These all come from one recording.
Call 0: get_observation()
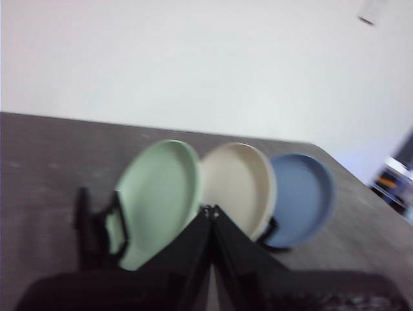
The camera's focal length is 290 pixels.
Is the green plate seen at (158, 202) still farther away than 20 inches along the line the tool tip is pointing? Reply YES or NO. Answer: NO.
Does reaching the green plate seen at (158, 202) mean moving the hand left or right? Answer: Left.
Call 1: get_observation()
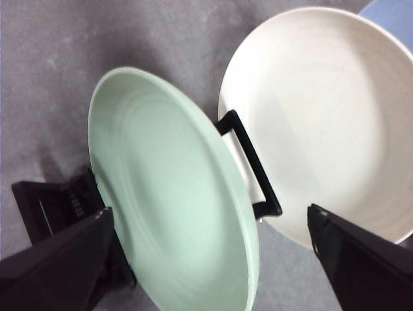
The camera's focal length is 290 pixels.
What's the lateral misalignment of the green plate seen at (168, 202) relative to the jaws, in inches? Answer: 1.4 inches to the left.
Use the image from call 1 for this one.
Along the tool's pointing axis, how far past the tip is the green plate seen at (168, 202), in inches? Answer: Approx. 4.0 inches.
